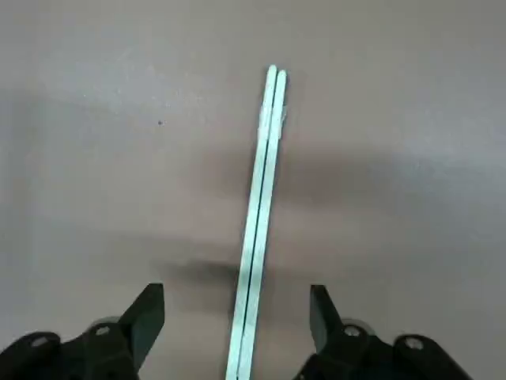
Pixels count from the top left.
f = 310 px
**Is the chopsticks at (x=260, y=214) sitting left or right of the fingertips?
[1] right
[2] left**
1

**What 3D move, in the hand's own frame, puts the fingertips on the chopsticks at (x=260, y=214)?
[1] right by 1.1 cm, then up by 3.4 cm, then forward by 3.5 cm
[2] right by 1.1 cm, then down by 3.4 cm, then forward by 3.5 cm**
1

